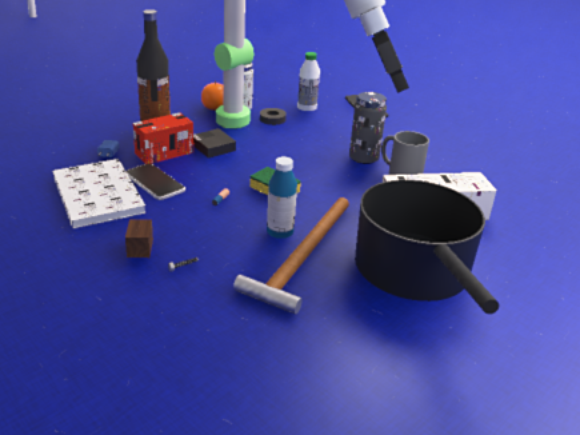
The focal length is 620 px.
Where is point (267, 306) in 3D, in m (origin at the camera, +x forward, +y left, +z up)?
(1.010, 0.037, -0.141)

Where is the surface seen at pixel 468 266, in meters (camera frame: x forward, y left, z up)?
(1.049, -0.285, -0.077)

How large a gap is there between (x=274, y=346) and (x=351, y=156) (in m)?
0.63

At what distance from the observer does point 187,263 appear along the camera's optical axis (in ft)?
3.53

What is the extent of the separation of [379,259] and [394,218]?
6.67 inches

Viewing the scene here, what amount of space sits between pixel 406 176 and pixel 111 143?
664mm

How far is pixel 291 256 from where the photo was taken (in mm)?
1083

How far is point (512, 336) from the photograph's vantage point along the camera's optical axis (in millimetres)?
996

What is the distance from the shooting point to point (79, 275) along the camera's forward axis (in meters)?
1.04

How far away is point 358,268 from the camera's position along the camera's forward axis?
43.66 inches

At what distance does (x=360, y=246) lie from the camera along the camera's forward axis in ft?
3.55

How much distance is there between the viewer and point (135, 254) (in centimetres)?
108.6

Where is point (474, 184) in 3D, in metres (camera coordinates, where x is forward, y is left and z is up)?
(1.247, -0.353, 0.065)

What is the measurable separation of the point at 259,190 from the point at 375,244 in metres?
0.35

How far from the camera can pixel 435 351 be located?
0.96m

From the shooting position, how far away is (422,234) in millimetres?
1202
